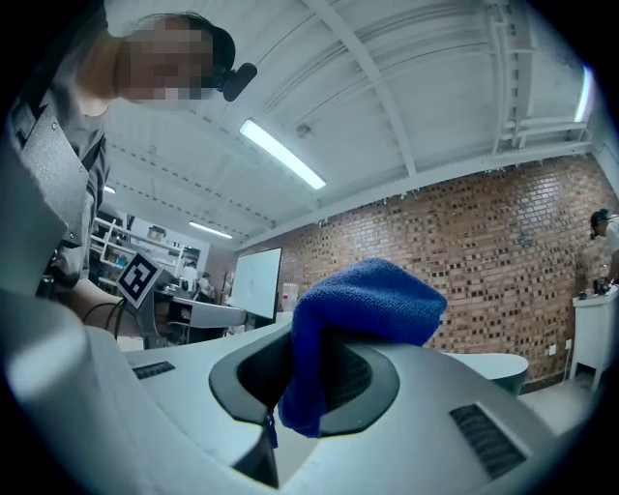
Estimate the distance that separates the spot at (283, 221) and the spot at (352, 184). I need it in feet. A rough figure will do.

7 ft

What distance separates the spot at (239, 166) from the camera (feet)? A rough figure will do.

8 ft

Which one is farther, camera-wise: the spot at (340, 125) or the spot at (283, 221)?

The spot at (283, 221)

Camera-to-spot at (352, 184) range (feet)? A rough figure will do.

9 ft

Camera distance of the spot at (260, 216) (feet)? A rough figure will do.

14 ft

